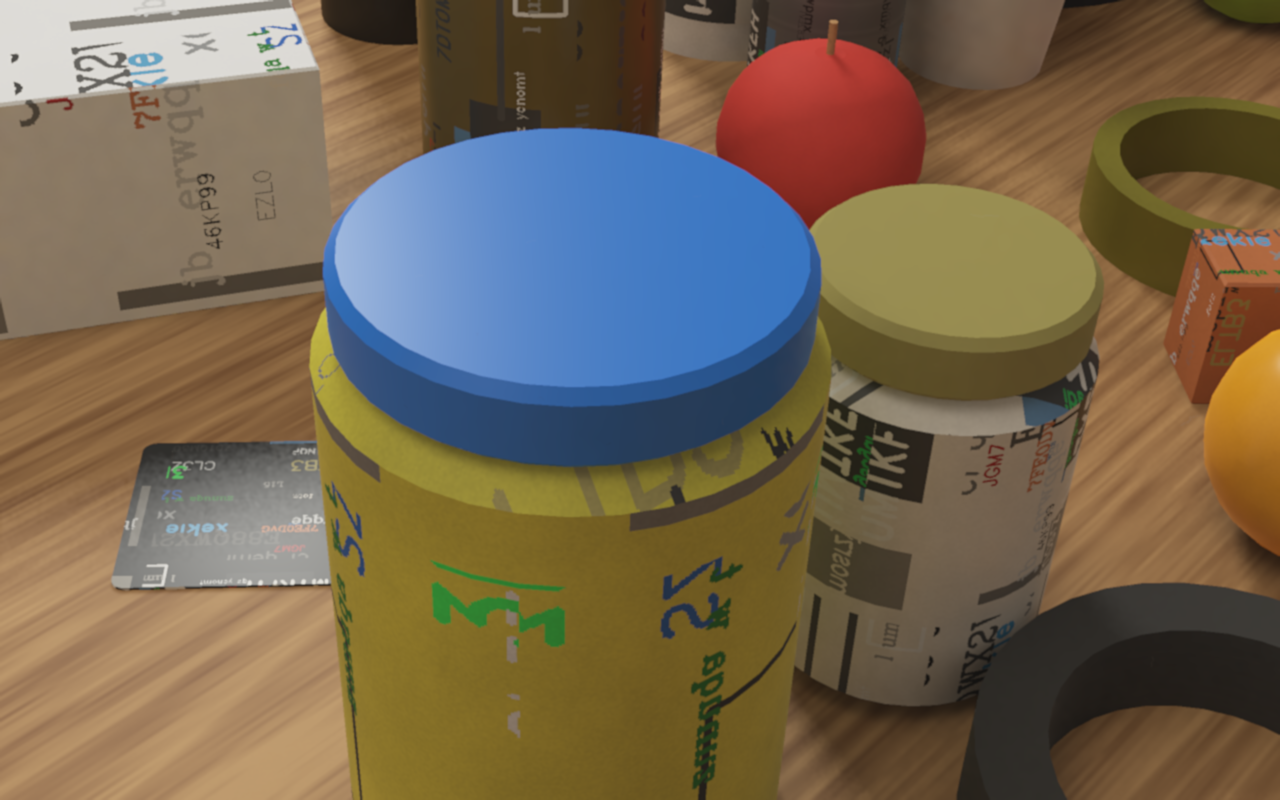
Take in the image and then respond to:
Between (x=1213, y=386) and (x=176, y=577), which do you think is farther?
(x=1213, y=386)

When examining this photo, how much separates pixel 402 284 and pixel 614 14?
0.786 feet

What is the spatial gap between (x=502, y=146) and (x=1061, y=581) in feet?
0.64

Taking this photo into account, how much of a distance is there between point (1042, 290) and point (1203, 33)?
0.38m

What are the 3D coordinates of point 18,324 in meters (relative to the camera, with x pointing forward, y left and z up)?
(0.484, 0.173, 0.021)

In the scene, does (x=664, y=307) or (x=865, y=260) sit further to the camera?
(x=865, y=260)

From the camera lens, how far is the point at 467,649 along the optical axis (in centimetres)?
27.8

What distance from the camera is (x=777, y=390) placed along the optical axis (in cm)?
26.8

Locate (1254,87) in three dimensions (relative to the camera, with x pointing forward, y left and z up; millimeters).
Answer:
(637, -225, 115)

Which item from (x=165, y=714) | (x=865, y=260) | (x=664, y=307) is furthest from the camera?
(x=165, y=714)

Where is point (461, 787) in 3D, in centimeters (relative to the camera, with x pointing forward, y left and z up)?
(30.0, 3.1, -6.7)

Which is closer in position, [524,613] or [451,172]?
[524,613]

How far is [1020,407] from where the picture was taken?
0.34 meters

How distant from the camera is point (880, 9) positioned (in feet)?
1.86

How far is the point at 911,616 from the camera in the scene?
0.36 m

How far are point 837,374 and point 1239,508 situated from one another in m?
0.13

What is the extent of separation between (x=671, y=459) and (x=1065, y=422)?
4.53 inches

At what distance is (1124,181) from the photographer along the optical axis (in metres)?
0.53

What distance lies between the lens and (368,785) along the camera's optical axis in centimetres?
32.4

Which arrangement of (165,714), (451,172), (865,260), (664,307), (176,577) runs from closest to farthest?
(664,307)
(451,172)
(865,260)
(165,714)
(176,577)

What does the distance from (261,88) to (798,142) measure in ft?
0.50

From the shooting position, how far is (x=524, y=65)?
19.29 inches

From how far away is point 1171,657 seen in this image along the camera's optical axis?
1.256ft
